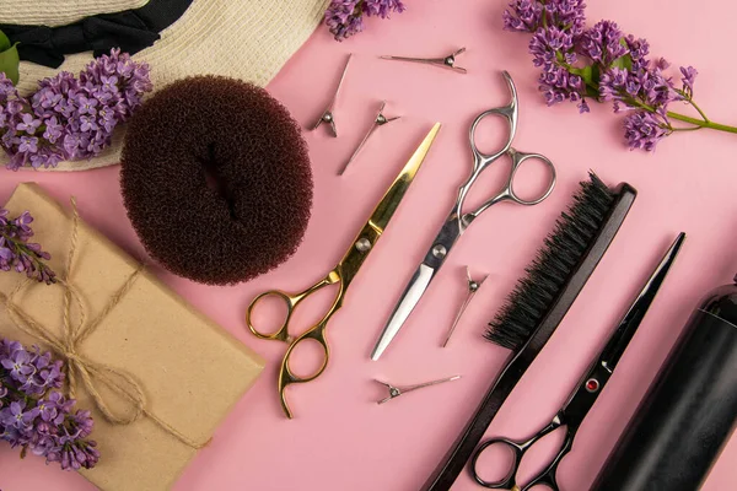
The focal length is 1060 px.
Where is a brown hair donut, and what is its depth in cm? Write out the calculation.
Location: (216, 179)
Edge pixels: (184, 79), (248, 278)
Apparent size = sqrt((248 - 184)**2 + (278 - 79)**2) = 209 px
True size ~ 10.6 cm
Distance from the camera = focal length * true size / apparent size = 1060 * 10.6 / 209 = 53.8 cm
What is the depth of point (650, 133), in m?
0.568
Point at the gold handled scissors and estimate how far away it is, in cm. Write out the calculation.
Location: (337, 275)
Edge pixels: (280, 398), (437, 123)
Apparent size = sqrt((437 - 280)**2 + (398 - 123)**2) = 317 px
True size ~ 17.2 cm
Distance from the camera = focal length * true size / apparent size = 1060 * 17.2 / 317 = 57.5 cm
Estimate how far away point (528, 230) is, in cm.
58.8
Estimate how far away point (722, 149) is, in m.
0.589
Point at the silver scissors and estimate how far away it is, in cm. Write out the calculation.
Location: (469, 216)
Edge pixels: (374, 359), (516, 88)
Apparent size = sqrt((516 - 374)**2 + (359 - 88)**2) = 306 px
True size ~ 16.6 cm
Distance from the camera = focal length * true size / apparent size = 1060 * 16.6 / 306 = 57.5 cm
